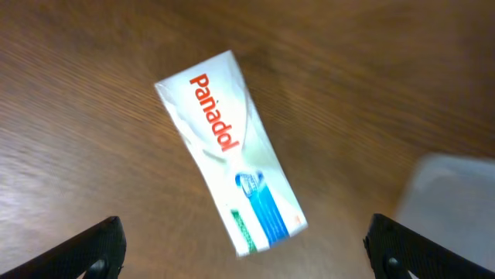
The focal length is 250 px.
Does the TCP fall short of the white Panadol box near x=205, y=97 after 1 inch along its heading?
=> Yes.
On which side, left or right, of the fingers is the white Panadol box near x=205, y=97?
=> left
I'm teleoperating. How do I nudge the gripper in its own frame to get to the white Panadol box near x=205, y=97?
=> Left 1.0 inches, up 1.2 inches, forward 2.9 inches.
